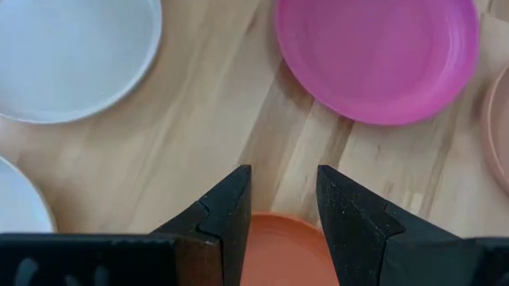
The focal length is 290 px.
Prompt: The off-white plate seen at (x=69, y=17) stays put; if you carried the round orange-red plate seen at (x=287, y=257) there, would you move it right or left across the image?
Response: left

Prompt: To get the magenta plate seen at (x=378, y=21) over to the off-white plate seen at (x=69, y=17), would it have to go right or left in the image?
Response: left

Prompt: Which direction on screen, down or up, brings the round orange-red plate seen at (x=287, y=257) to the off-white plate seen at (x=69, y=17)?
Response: up

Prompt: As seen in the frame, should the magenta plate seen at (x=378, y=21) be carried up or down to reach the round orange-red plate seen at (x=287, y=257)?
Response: down

